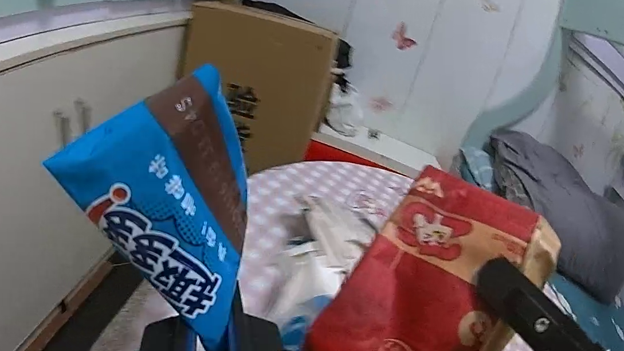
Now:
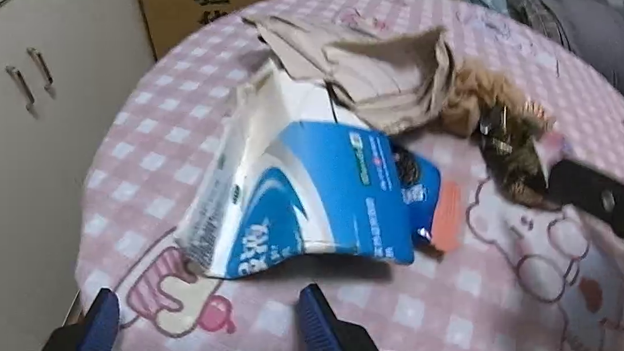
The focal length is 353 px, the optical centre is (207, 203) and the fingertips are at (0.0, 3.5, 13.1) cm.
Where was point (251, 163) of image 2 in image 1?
[287, 308]
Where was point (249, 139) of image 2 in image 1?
[291, 295]
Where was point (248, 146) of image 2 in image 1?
[284, 296]
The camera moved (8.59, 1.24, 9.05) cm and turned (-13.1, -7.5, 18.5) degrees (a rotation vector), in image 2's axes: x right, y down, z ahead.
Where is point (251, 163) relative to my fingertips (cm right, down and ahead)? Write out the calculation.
Same point in image 1: (287, 308)
Lens distortion: too large to triangulate
Depth ≈ 14.4 cm
Right of the camera = (x − centre x) × depth / focal length = (251 − 207) × 14.4 / 353 = 1.8 cm
Down from the camera = (y − centre y) × depth / focal length = (163 − 203) × 14.4 / 353 = -1.6 cm
Offset = (right, down, depth) − fingertips = (1.8, -1.6, 14.4) − (0.0, 3.5, 13.1) = (1.8, -5.1, 1.3) cm
Between the fingers? no
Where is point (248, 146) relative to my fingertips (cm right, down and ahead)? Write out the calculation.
Same point in image 1: (284, 296)
Lens distortion: too large to triangulate
Depth ≈ 15.0 cm
Right of the camera = (x − centre x) × depth / focal length = (248 − 207) × 15.0 / 353 = 1.7 cm
Down from the camera = (y − centre y) × depth / focal length = (146 − 203) × 15.0 / 353 = -2.4 cm
Offset = (right, down, depth) − fingertips = (1.7, -2.4, 15.0) − (0.0, 3.5, 13.1) = (1.7, -5.9, 1.9) cm
Between the fingers? no
